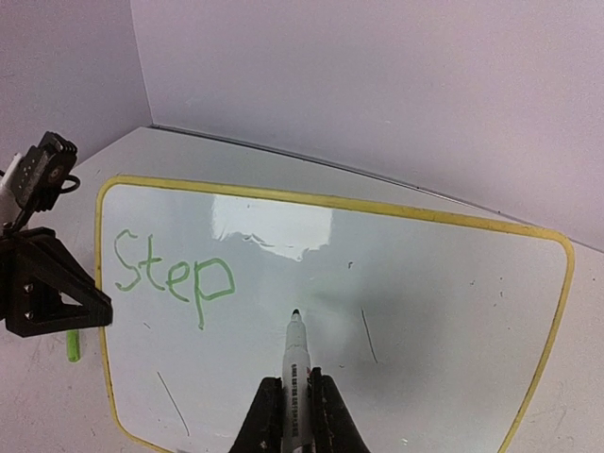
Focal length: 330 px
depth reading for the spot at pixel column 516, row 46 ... 33.1 centimetres
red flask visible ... No
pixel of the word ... column 176, row 274
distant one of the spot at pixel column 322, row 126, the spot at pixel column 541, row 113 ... The spot at pixel column 322, row 126
